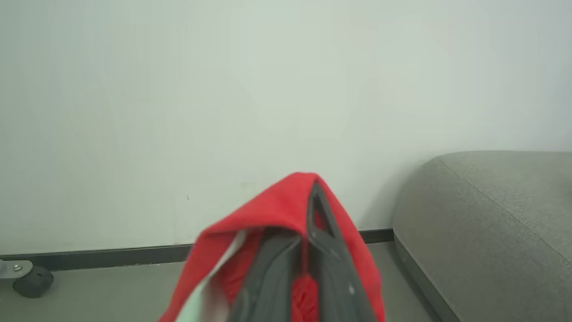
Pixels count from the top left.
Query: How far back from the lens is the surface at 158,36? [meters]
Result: I'd say 0.500 m.
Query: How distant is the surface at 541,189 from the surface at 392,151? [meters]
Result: roughly 0.299 m
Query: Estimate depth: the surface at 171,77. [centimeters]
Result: It's about 53.2 cm away.
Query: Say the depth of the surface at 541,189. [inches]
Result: It's roughly 20.4 in from the lens.
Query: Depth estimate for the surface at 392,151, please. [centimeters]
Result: 70.9 cm, roughly.
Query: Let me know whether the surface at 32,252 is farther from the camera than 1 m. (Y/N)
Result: N
